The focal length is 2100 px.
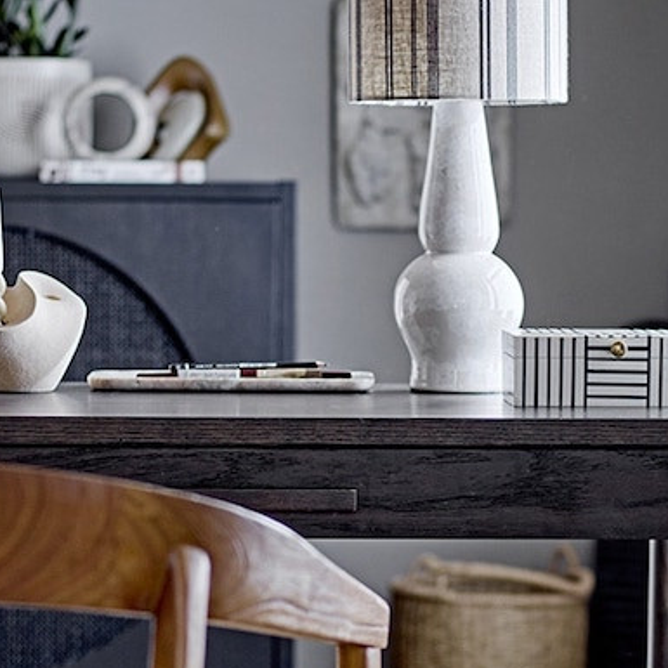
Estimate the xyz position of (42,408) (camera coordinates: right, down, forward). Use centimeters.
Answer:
(-29, 7, 207)

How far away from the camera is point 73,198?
356 centimetres

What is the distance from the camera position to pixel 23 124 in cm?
379

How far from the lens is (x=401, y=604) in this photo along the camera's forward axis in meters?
3.88

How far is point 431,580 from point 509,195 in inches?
30.1

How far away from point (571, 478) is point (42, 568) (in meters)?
0.81

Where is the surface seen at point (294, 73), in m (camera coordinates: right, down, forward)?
(-0.08, -0.50, 4.08)

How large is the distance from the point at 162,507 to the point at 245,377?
999 millimetres

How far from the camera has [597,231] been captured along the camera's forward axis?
411 cm

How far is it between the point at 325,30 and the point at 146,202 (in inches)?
27.2

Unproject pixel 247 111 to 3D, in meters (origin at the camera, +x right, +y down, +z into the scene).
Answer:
(-0.17, -0.43, 4.08)

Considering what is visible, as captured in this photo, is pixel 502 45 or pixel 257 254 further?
pixel 257 254

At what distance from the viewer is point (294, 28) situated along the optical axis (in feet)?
13.3

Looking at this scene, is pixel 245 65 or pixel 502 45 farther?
pixel 245 65

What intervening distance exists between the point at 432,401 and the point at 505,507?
0.21 m

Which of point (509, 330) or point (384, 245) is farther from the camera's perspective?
point (384, 245)

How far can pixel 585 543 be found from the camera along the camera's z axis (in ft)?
13.3

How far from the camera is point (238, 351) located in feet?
11.7

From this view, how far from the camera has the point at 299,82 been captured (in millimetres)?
4082

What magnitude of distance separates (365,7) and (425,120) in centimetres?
181

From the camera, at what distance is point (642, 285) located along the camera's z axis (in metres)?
4.12
